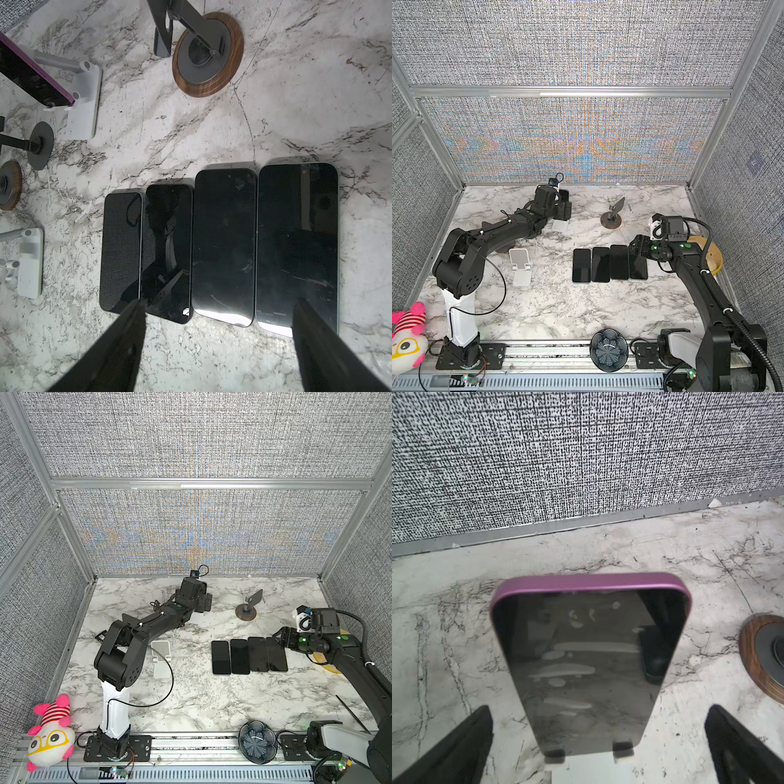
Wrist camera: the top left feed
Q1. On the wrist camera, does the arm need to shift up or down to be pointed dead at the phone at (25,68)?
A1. up

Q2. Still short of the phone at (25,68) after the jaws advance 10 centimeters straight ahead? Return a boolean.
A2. true

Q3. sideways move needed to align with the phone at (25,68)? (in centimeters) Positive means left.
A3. +22.8

